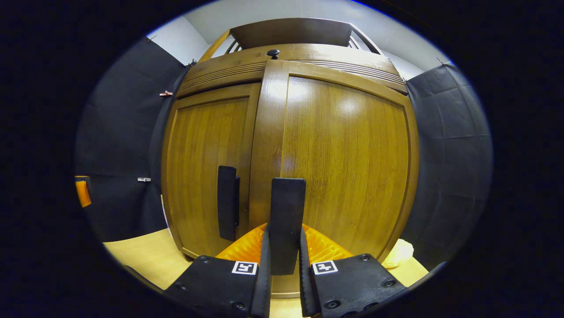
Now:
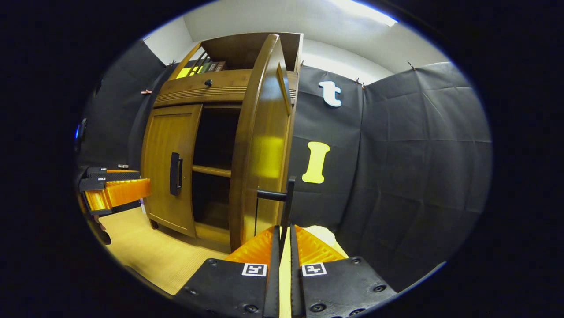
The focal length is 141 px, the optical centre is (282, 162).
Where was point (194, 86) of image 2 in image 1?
[246, 61]
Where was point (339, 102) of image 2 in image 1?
hidden
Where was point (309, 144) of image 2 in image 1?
hidden
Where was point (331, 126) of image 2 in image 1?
hidden
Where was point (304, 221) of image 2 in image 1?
hidden
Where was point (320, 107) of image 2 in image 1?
hidden
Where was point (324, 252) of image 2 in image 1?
on the gripper
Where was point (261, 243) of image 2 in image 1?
on the gripper
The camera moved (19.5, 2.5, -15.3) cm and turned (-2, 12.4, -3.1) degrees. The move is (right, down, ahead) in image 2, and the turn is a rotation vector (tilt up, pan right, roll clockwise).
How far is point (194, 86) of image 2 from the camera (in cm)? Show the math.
Same point in image 1: (246, 61)
Lens distortion: too large to triangulate
Depth ~ 36.6 cm
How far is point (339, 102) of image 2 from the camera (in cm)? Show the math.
Same point in image 1: hidden, so can't triangulate
Depth ~ 99.2 cm
